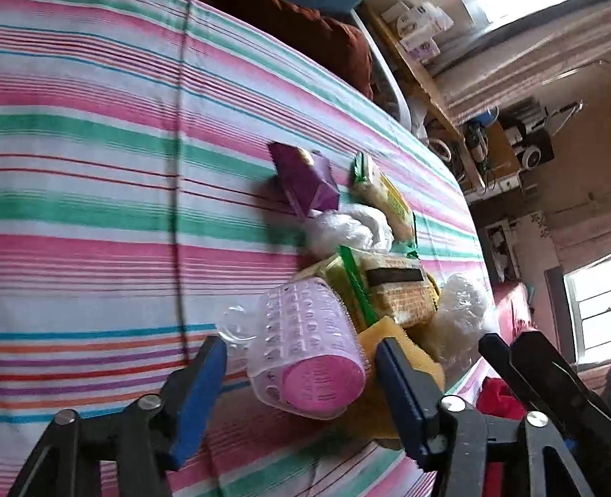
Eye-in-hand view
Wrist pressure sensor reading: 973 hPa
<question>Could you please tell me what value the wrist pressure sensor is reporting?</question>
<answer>The wrist pressure sensor is reporting 973 hPa.</answer>
<question>How far is the cracker packet @ (393, 284) from me, looking through this camera (centimetres)? Answer in JSON.</question>
<answer>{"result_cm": 17.6}</answer>
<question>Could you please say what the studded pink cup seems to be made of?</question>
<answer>Translucent plastic</answer>
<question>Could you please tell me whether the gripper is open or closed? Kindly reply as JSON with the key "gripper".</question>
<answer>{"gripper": "open"}</answer>
<question>What's the distance to the purple snack pouch @ (306, 182) from the camera position (centimetres)? Answer in JSON.</question>
<answer>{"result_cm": 19.3}</answer>
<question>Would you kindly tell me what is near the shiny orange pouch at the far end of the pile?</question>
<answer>The shiny pouch is purple, not orange.</answer>
<question>Of the two, the spot at (129, 228) and the spot at (534, 376), which is closest to the camera? Answer in JSON.</question>
<answer>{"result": "spot at (534, 376)"}</answer>
